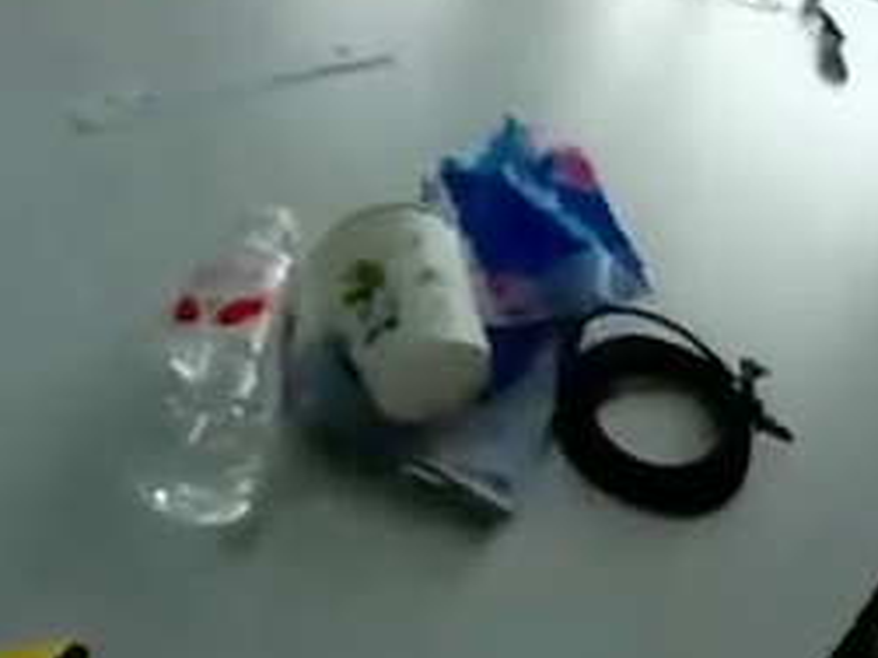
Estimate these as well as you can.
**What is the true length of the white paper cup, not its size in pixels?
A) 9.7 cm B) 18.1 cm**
A

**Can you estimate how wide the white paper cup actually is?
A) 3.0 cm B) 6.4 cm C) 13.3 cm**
B

